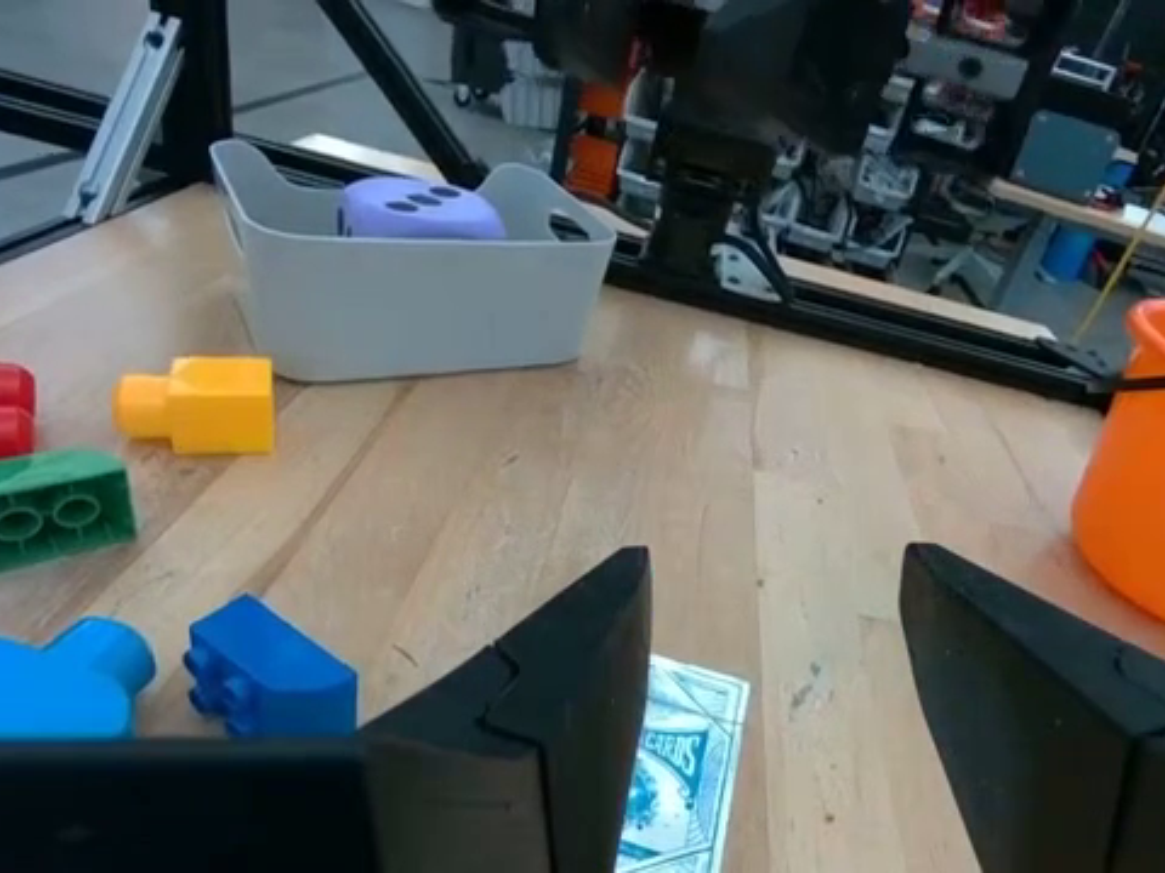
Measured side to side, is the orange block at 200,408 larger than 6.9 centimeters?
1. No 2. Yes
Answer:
1
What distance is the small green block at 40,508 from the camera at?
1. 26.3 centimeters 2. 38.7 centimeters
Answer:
1
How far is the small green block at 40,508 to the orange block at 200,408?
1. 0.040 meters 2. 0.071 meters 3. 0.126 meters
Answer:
2
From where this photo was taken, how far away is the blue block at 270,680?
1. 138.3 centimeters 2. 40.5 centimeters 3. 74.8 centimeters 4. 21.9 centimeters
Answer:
4
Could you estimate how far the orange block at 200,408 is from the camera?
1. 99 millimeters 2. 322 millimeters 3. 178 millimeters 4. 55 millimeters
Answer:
2
